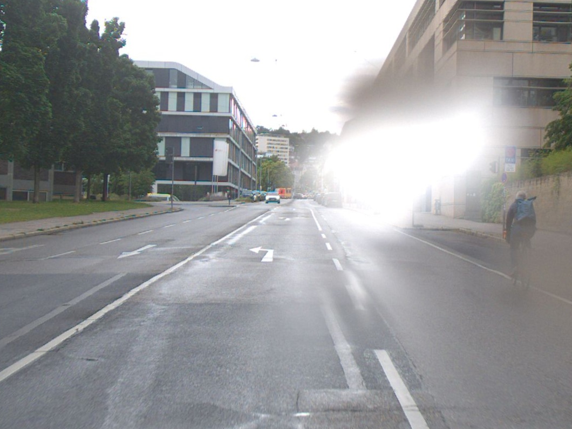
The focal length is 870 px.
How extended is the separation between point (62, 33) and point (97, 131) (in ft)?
58.5

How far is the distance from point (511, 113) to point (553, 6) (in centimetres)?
721

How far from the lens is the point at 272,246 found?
947 inches

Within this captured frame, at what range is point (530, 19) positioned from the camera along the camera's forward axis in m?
53.6

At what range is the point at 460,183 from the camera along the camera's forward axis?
5369 cm

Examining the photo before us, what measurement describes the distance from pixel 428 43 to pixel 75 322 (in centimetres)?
6010

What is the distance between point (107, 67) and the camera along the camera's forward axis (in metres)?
65.6

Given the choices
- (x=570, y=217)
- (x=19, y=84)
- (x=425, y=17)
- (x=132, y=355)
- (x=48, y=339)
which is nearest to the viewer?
(x=132, y=355)

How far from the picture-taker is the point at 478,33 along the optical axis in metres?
59.9

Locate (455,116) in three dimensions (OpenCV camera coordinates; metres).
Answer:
(10.55, -5.80, 53.74)

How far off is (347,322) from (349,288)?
3.39 metres

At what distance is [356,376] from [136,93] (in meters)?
68.0

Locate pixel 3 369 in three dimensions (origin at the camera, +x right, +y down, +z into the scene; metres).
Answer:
(-2.41, 1.26, 7.55)

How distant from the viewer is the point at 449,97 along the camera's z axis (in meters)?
58.8

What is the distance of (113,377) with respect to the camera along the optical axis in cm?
730

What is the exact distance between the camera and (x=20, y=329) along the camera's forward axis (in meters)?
9.75

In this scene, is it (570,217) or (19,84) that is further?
(19,84)

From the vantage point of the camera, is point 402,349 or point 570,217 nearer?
point 402,349

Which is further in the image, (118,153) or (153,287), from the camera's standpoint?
(118,153)

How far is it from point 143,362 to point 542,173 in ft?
107

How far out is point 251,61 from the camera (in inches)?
1764

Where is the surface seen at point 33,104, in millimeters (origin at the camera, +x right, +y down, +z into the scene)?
(-13159, -5472, 45701)

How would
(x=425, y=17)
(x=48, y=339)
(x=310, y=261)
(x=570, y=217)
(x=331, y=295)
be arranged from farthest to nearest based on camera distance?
(x=425, y=17)
(x=570, y=217)
(x=310, y=261)
(x=331, y=295)
(x=48, y=339)
